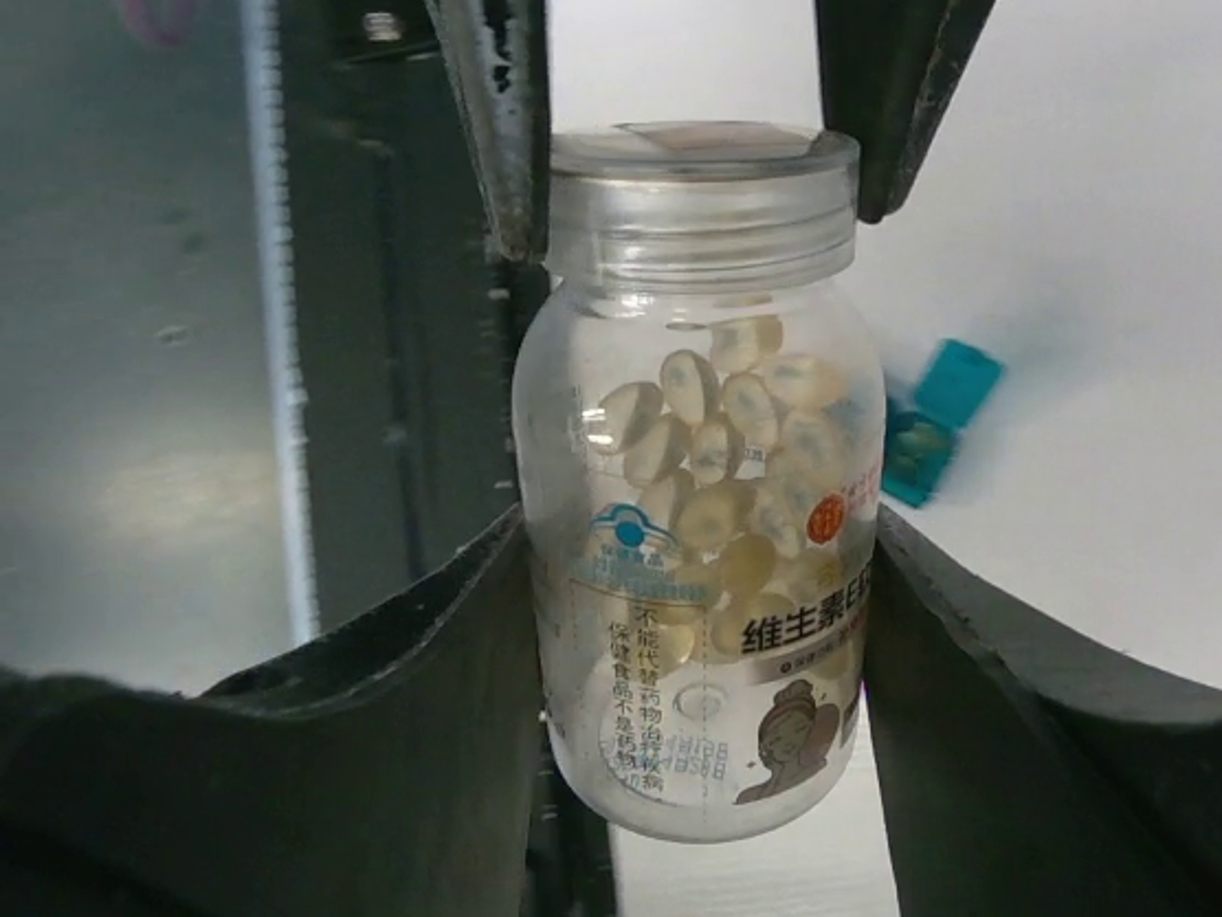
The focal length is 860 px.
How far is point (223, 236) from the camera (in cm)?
46.2
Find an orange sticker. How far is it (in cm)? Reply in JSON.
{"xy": [827, 517], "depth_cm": 10.7}
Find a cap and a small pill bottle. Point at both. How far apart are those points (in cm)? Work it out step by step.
Cap: at (682, 207), depth ≈ 8.9 cm
Small pill bottle: at (700, 379), depth ≈ 9.6 cm
Gap in the image plane ≈ 1.8 cm
Depth gap = 9.6 - 8.9 = 0.7 cm
Distance = √(gap in the image plane² + depth gap²) = √(1.8² + 0.7²) = 1.9 cm
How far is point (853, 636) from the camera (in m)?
0.12
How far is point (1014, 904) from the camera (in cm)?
7.5
